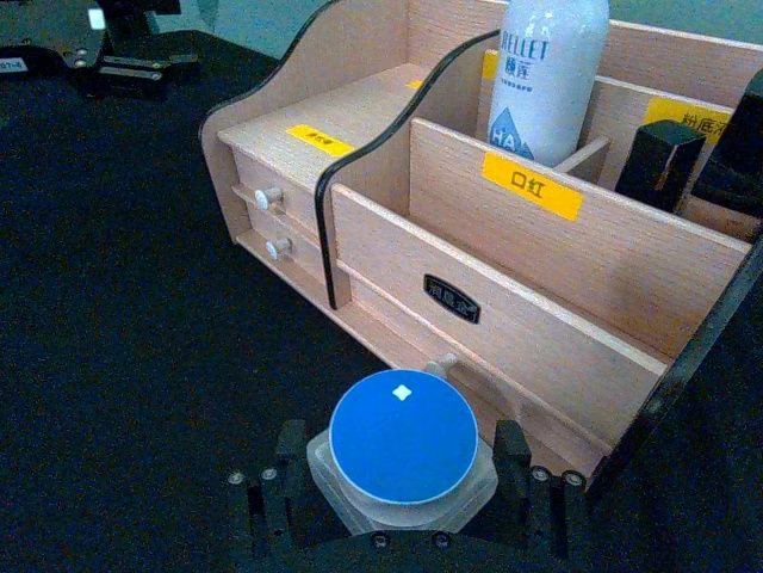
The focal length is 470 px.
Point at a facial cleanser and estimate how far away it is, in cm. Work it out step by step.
Location: (547, 78)
Edges: (497, 61), (592, 87)
Apparent size = sqrt((592 - 497)^2 + (87 - 61)^2) = 98 px
True size: about 4.3 cm
Depth = focal length * true size / apparent size = 470 * 4.3 / 98 = 20.6 cm
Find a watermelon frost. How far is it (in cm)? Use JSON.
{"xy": [404, 445], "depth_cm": 16.4}
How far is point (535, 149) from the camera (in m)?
0.22
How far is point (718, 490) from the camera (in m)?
0.20
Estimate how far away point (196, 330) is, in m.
0.28
